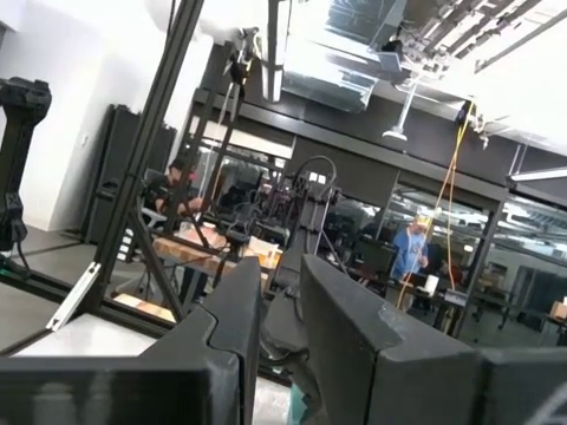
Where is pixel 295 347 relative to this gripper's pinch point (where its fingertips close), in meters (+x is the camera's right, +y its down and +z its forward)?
(0.013, 0.142, 0.346)

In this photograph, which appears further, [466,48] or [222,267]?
[466,48]

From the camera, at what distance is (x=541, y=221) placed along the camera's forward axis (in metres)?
4.56

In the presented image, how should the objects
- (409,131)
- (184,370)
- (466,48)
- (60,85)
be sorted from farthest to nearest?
(409,131)
(60,85)
(466,48)
(184,370)

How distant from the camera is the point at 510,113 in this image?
3.88 meters

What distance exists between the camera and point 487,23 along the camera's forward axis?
8.920 feet

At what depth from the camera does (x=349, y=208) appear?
439.1cm

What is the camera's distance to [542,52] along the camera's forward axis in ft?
9.72

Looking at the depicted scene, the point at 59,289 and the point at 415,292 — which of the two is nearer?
the point at 59,289

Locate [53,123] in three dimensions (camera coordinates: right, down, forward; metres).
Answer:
(-2.378, -0.925, 3.746)

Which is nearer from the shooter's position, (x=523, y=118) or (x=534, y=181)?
(x=523, y=118)

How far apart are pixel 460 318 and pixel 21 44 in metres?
5.45

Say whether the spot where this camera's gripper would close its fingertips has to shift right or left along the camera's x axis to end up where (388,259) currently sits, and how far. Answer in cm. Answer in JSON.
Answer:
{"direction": "right", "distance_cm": 99.2}

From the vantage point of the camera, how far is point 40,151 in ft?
12.29

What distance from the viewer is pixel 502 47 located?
3.00 meters

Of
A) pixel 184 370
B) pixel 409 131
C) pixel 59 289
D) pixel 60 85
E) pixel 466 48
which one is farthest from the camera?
pixel 409 131

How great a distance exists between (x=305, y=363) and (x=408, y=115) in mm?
4305

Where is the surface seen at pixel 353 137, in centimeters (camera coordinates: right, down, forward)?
(78.1, -84.8, 440.7)

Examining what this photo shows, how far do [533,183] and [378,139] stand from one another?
180.1cm

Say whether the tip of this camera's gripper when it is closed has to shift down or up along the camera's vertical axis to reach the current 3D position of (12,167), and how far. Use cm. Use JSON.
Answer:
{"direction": "up", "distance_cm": 11.0}

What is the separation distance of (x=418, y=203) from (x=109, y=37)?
378.3 centimetres

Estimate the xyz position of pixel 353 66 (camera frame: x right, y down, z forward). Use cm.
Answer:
(62.9, -132.3, 352.1)

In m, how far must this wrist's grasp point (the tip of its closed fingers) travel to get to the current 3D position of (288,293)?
0.37

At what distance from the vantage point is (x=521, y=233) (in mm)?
4547

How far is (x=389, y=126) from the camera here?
4.39 m

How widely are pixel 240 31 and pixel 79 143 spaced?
203.7 cm

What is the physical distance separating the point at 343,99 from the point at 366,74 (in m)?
0.56
